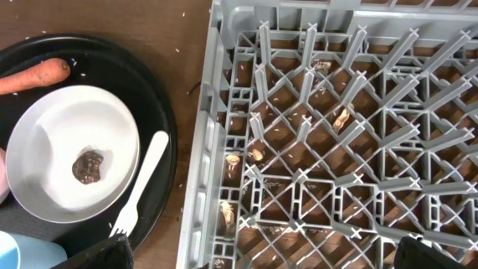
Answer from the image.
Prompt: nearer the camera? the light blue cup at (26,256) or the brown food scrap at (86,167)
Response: the light blue cup

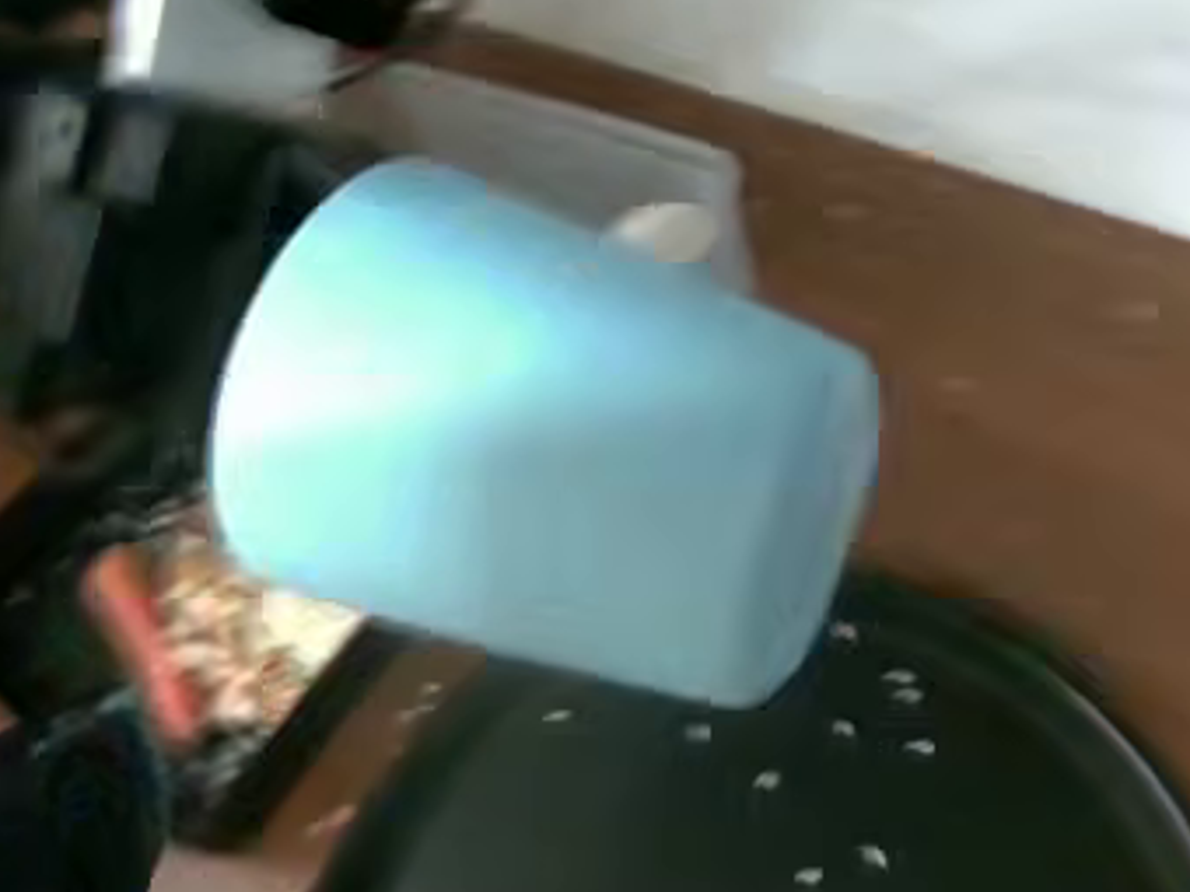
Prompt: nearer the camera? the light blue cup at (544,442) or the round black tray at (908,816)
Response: the light blue cup

